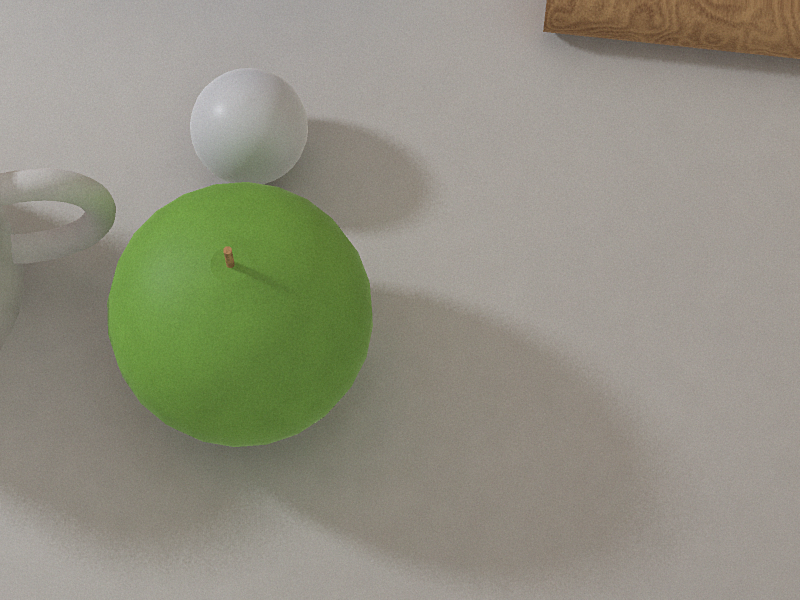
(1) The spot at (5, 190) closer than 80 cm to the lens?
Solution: Yes
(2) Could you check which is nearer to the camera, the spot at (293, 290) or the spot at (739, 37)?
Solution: The spot at (293, 290)
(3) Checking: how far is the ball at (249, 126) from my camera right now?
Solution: Approximately 64.9 cm
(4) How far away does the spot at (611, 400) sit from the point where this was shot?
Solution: Approximately 65.1 cm
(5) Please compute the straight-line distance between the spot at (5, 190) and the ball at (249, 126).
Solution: Approximately 8.6 cm
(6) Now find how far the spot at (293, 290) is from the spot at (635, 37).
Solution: Approximately 17.8 cm
